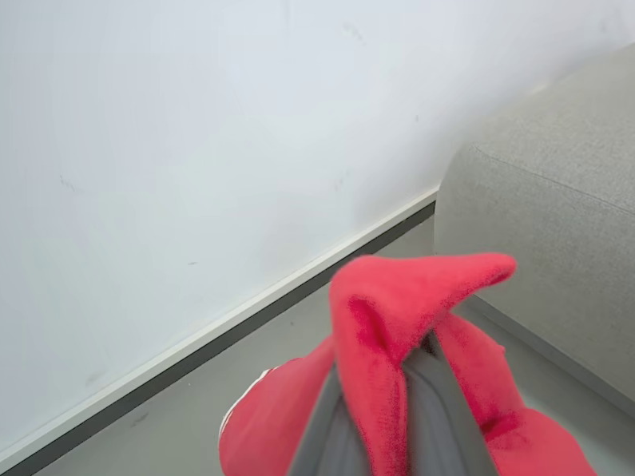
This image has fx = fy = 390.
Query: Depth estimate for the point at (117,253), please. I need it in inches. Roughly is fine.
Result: About 22 in.
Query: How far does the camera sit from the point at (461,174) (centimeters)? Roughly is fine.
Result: About 54 cm.
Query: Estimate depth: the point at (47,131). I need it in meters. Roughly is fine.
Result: About 0.45 m.
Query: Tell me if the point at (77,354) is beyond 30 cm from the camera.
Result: Yep.
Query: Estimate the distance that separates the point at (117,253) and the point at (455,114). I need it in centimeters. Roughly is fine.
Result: About 67 cm.
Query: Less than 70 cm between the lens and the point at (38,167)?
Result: Yep.
